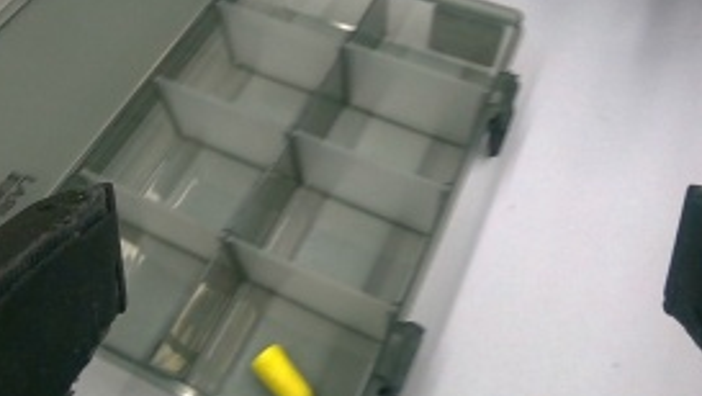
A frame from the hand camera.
Input: How far is the point at 651,75 from me, looking through this camera? Reply in plain English.
Output: The photo places the point at 651,75 at a depth of 28.0 cm.
Input: More than 37 cm between the camera and the point at 415,345? Yes or no?
Output: No
Input: the depth at the point at 19,158? Reply in plain English.
Output: The distance from the camera to the point at 19,158 is 25.3 cm.
Input: Taking depth into account, what's the distance between the point at 19,158 and the point at 438,158? Reply in plain English.
Output: The point at 19,158 and the point at 438,158 are 19.2 cm apart.
Input: Let me know whether the point at 438,158 is farther from the camera than 14 cm. Yes or no?
Output: Yes
Input: What distance separates the point at 207,191 from the camera? Reply in plain English.
Output: The camera depth at the point at 207,191 is 24.7 cm.
Input: From the camera, how far is the point at 358,119? Reply in plain English.
Output: The camera sees the point at 358,119 at a depth of 26.6 cm.
